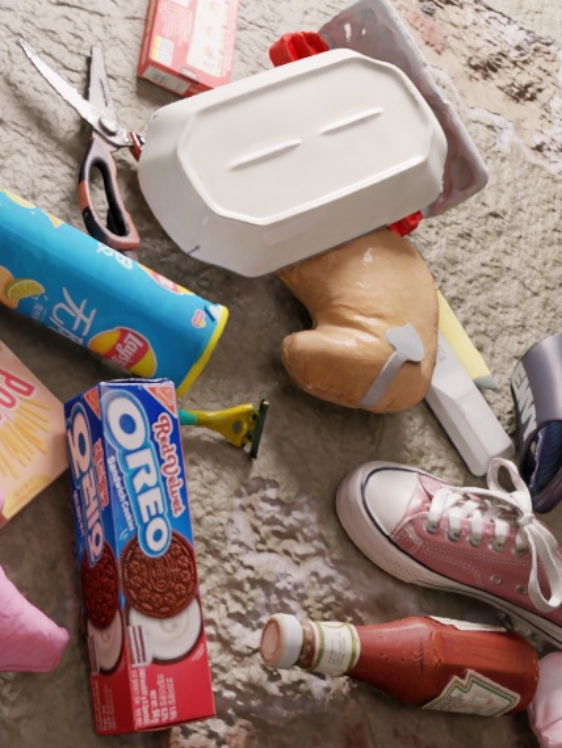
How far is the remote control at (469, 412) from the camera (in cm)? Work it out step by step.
Edges: (437, 339), (512, 456)
True span across the line of sight ≈ 11.6 cm
Span in pixels = sqrt((512 - 437)^2 + (456 - 339)^2) = 139 px
Focal length ≈ 1200 px
Distance = focal length * true span / span in pixels = 1200 * 11.6 / 139 = 100.1 cm
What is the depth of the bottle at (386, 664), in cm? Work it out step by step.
Edges: (261, 634), (537, 681)
True span across the line of sight ≈ 19.1 cm
Span in pixels = sqrt((537 - 261)^2 + (681 - 634)^2) = 280 px
Distance = focal length * true span / span in pixels = 1200 * 19.1 / 280 = 81.9 cm
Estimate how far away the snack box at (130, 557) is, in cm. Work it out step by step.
Edges: (112, 379), (157, 730)
True span across the line of sight ≈ 21.5 cm
Span in pixels = sqrt((157 - 112)^2 + (730 - 379)^2) = 354 px
Distance = focal length * true span / span in pixels = 1200 * 21.5 / 354 = 72.9 cm
